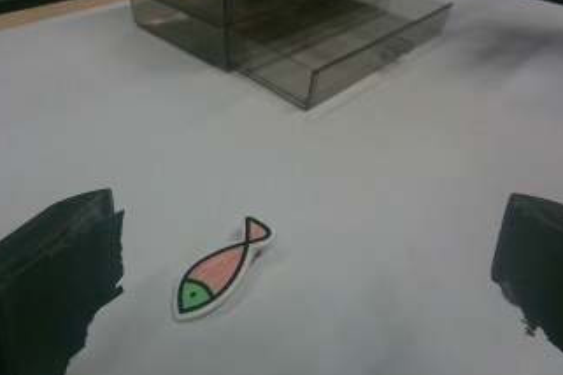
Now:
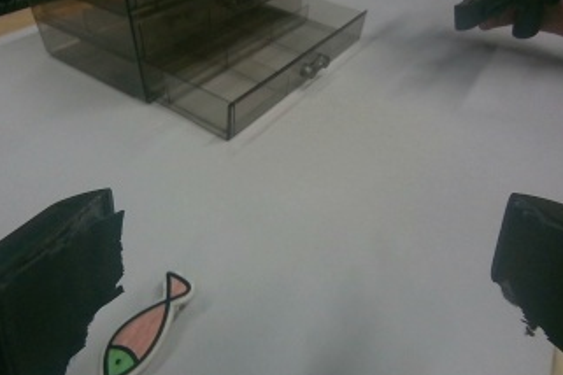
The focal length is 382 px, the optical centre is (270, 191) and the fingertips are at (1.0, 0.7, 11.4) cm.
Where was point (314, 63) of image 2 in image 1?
[396, 47]
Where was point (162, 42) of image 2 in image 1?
[247, 18]
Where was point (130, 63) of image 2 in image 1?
[217, 30]
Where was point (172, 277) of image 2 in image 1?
[252, 222]
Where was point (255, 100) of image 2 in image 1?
[335, 77]
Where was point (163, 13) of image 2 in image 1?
out of view
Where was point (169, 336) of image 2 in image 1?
[245, 278]
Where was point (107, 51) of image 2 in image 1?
[195, 18]
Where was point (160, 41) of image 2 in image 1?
[246, 15]
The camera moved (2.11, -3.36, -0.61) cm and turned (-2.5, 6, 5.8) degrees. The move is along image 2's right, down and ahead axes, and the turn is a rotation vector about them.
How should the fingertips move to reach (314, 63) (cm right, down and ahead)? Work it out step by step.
Same point in image 1: (396, 47)
Lens distortion: small
Without the rotation = (396, 47) rotated by (2.5, -6, -5.8) degrees = (339, 22)
Disparity in y = 22 - 63 = -41 px
Pixels from centre = 22 - 191 = -169 px
Depth = (focal length · move down - pixels from centre · move ahead) / disparity = (382 · (-3.36) - (-169) · (-0.61)) / (-41) = (-1283.52 - 103.09) / (-41) = -1386.61 / (-41) = 33.8 cm
Right of the camera = (x - centre x) · depth / focal length = (314 - 270) · 33.8 / 382 = 3.9 cm
Down from the camera = (y - centre y) · depth / focal length = (63 - 191) · 33.8 / 382 = -11.3 cm
Offset = (right, down, depth) - fingertips = (3.9, -11.3, 33.8) - (1.0, 0.7, 11.4) = (2.9, -12.0, 22.4) cm
Would the fingertips close on that exact spot? no
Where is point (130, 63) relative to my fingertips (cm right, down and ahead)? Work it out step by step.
Same point in image 1: (217, 30)
Lens distortion: small
Without the rotation = (217, 30) rotated by (2.5, -6, -5.8) degrees = (156, 15)
Disparity in y = 15 - 63 = -48 px
Pixels from centre = 15 - 191 = -176 px
Depth = (focal length · move down - pixels from centre · move ahead) / disparity = (382 · (-3.36) - (-176) · (-0.61)) / (-48) = (-1283.52 - 107.36) / (-48) = -1390.88 / (-48) = 29.0 cm
Right of the camera = (x - centre x) · depth / focal length = (130 - 270) · 29.0 / 382 = -10.6 cm
Down from the camera = (y - centre y) · depth / focal length = (63 - 191) · 29.0 / 382 = -9.7 cm
Offset = (right, down, depth) - fingertips = (-10.6, -9.7, 29.0) - (1.0, 0.7, 11.4) = (-11.6, -10.4, 17.6) cm
Would the fingertips close on that exact spot? no
